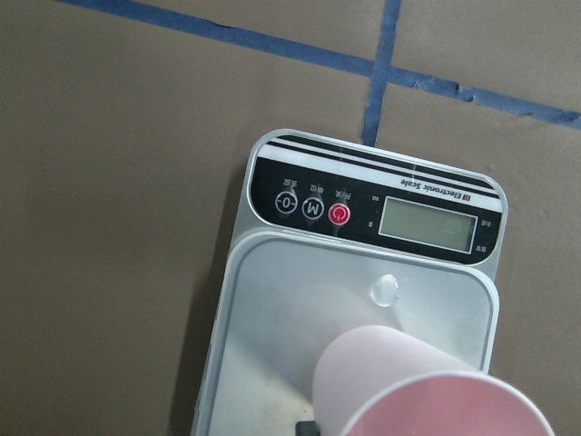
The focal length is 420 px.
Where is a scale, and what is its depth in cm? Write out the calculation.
Pixel: (356, 235)
Opposite edges: (224, 278), (493, 335)
Size in the image = √((493 − 224)² + (335 − 278)²) = 275 px
True size ≈ 15.0 cm
Depth = focal length × true size ÷ size in the image = 420 × 15.0 ÷ 275 = 22.9 cm
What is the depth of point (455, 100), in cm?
25.1
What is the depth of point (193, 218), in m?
0.237
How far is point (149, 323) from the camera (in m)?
0.233
